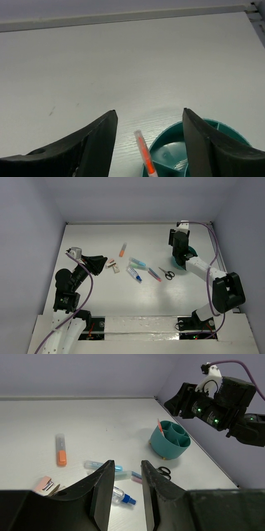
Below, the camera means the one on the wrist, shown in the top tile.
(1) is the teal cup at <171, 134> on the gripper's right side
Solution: Yes
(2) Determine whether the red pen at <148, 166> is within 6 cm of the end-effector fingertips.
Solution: No
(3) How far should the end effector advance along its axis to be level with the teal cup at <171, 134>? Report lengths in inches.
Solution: 1.5
